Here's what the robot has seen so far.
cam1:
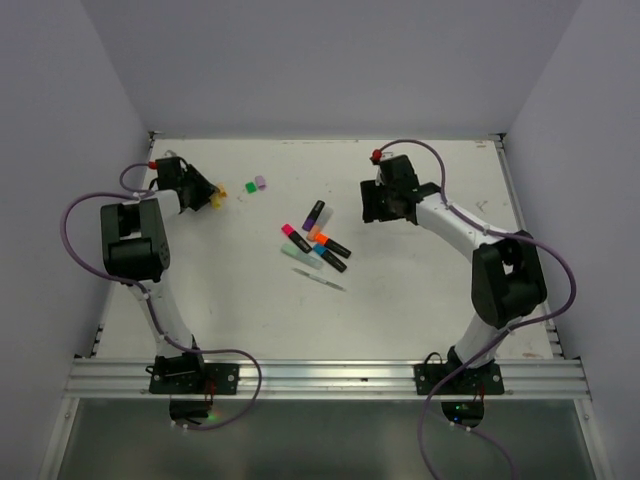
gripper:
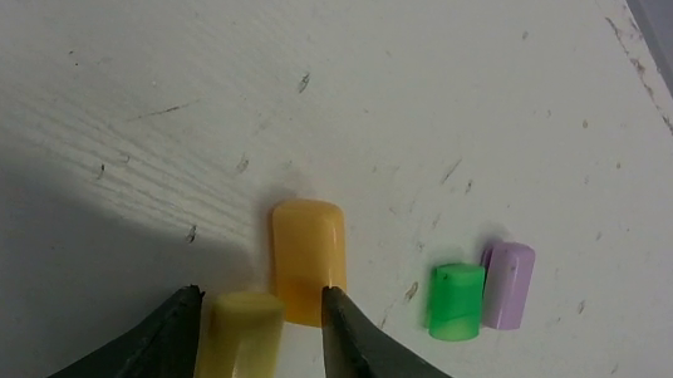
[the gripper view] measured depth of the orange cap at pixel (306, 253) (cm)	15.4
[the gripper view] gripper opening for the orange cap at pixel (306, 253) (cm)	2.4
